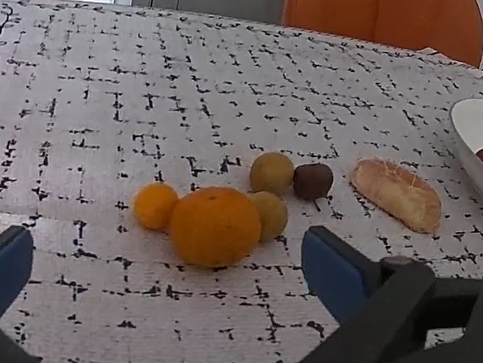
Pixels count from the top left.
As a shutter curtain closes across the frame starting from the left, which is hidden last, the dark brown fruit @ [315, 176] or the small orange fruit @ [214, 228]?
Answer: the dark brown fruit
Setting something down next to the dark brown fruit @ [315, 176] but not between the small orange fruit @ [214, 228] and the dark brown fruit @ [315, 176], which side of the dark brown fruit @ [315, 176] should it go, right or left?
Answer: right
